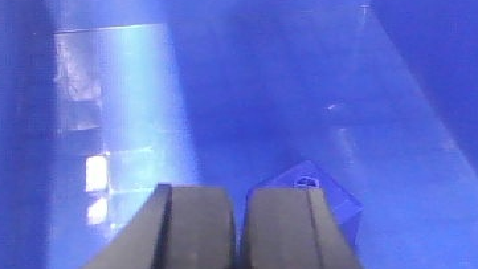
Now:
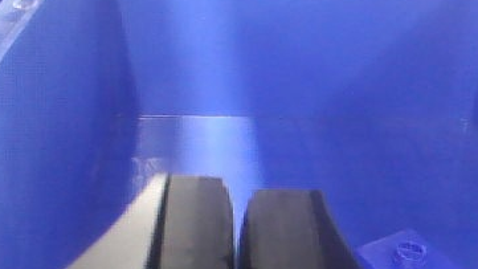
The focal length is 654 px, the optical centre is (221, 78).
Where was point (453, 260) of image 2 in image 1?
[350, 154]
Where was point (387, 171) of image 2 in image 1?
[294, 70]
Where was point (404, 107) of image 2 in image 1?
[309, 0]
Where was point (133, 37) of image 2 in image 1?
out of view
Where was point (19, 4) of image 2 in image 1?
out of view
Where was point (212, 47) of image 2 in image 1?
out of view
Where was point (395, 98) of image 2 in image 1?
out of view
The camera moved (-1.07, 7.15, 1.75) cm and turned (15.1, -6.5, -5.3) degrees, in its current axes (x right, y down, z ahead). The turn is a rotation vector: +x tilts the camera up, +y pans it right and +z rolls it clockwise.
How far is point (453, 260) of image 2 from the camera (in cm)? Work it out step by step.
Match in image 1: (350, 154)
Lens distortion: small
Corrected for the turn = (350, 154) rotated by (-15.1, 6.5, 5.3) degrees = (425, 361)
Shift in y = 361 − 260 = 101 px
Pixels from centre = 361 − 78 = 283 px
Depth = (focal length × move down − pixels from centre × move ahead) / shift = (654 × 7.15 − 283 × 1.75) / 101 = (4676.1 − 495.25) / 101 = 4180.85 / 101 = 41.4 cm
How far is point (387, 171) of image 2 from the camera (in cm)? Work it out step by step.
Match in image 1: (294, 70)
Lens distortion: small
Corrected for the turn = (294, 70) rotated by (-15.1, 6.5, 5.3) degrees = (367, 258)
Shift in y = 258 − 171 = 87 px
Pixels from centre = 258 − 78 = 180 px
Depth = (focal length × move down − pixels from centre × move ahead) / shift = (654 × 7.15 − 180 × 1.75) / 87 = (4676.1 − 315) / 87 = 4361.1 / 87 = 50.1 cm
